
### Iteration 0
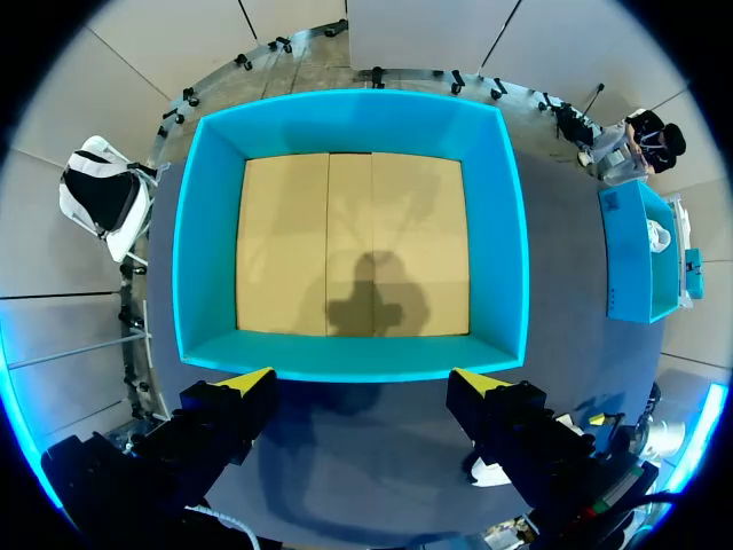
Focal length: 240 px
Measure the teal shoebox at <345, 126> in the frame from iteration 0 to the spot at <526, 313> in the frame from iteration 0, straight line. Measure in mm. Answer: 308
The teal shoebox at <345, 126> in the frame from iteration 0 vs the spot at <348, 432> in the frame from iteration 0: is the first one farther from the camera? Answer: No

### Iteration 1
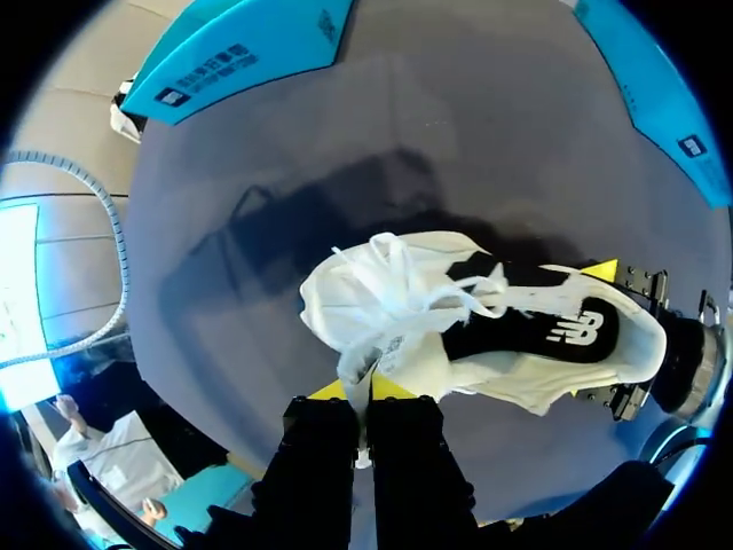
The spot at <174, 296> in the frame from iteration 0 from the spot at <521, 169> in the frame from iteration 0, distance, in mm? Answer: 565

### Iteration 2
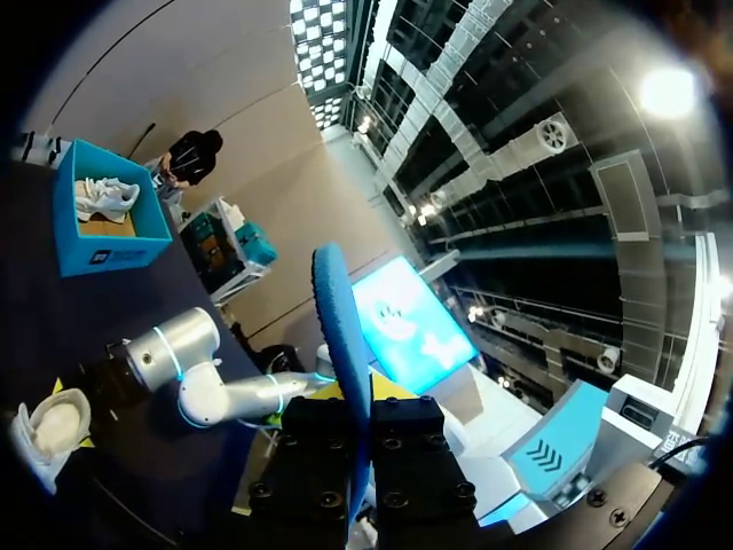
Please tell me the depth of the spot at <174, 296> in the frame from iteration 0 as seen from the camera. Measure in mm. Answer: 202
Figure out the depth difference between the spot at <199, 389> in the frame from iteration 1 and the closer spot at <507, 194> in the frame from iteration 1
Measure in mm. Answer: 155

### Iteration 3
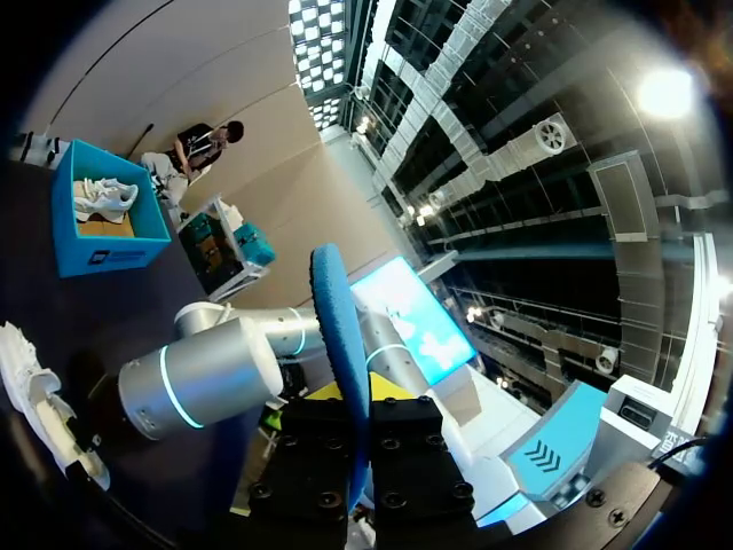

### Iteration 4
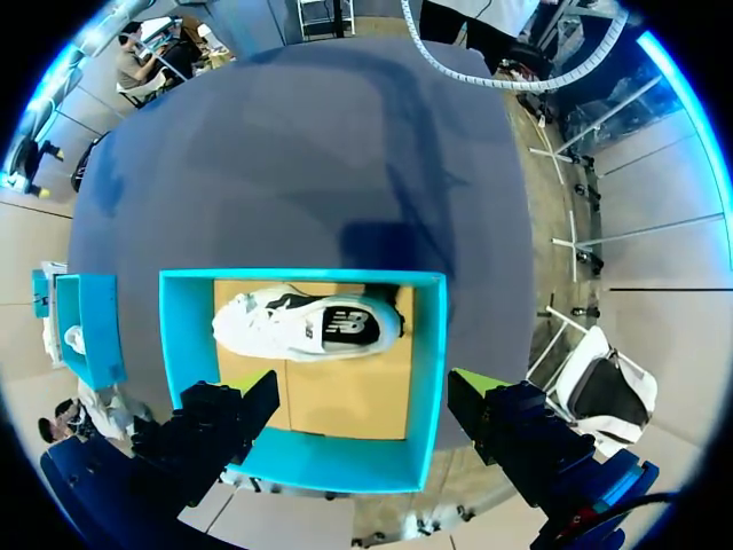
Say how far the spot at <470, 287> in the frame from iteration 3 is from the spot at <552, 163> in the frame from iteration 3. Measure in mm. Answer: 4482
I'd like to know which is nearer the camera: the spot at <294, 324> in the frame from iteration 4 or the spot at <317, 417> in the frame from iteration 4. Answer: spot at <294, 324> in the frame from iteration 4
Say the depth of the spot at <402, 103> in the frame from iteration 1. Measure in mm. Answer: 193
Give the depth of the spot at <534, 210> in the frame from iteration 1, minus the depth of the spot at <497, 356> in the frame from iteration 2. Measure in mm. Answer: -6221
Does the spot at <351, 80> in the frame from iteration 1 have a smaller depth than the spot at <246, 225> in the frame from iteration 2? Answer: Yes
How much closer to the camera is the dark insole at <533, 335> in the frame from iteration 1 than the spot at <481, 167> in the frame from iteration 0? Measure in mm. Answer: 123
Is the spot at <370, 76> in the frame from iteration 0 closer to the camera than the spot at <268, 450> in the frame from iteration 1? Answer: No
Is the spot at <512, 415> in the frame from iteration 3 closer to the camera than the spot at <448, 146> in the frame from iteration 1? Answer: No
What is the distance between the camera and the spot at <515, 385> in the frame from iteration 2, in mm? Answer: 6038
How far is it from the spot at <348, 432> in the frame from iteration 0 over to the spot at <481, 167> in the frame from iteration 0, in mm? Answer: 448
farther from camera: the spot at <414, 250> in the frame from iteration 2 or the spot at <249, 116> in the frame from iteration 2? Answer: spot at <414, 250> in the frame from iteration 2
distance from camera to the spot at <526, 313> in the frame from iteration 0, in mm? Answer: 206
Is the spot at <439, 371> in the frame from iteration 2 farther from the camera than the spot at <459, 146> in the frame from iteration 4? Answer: Yes
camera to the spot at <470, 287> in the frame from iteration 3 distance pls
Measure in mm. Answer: 6644
